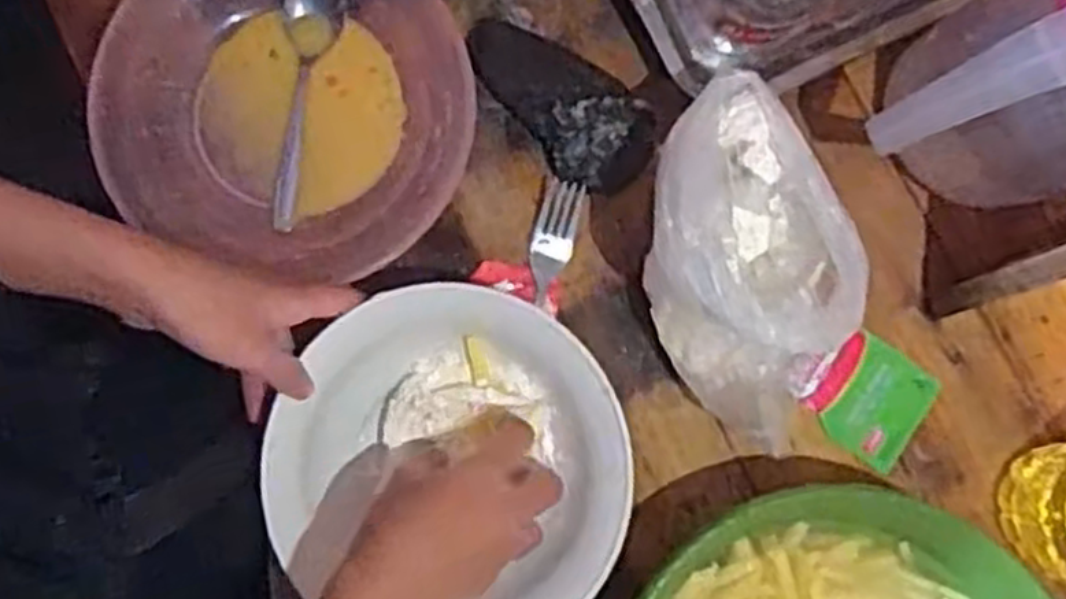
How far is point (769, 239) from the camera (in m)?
0.486
